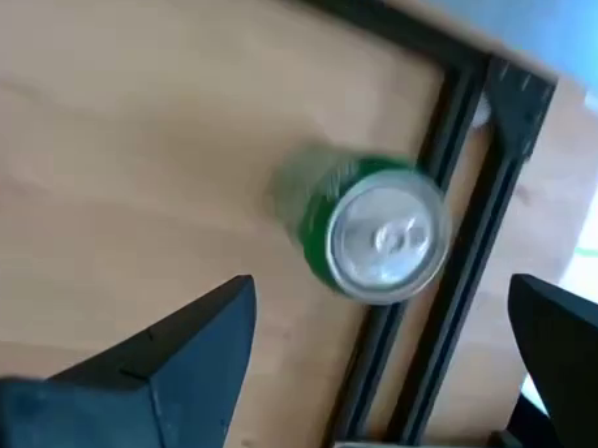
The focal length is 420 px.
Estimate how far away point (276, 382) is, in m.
0.31
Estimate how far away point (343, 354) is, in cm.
32.2
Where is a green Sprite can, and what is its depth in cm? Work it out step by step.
Location: (361, 212)
Endpoints: (346, 295), (371, 155)
Span in the image = √((371 - 346)² + (295 - 155)²) = 142 px
True span ≈ 5.9 cm
Depth = focal length · true span / span in the image = 420 · 5.9 / 142 = 17.5 cm
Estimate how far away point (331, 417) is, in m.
0.33
